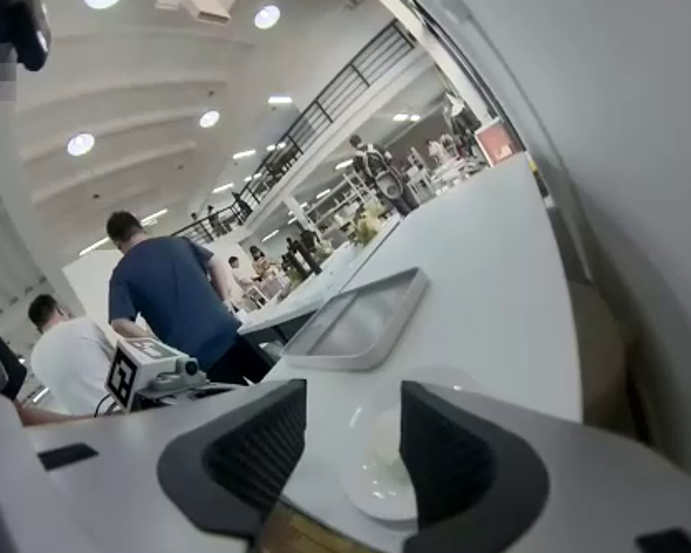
farther one between the spot at (352, 25) and the spot at (431, 43) - the spot at (352, 25)
the spot at (178, 368) distance from viewpoint - 0.27 m
the spot at (372, 226) to the spot at (431, 43) straight line - 3.93 m
the spot at (355, 30) depth - 3.52 m
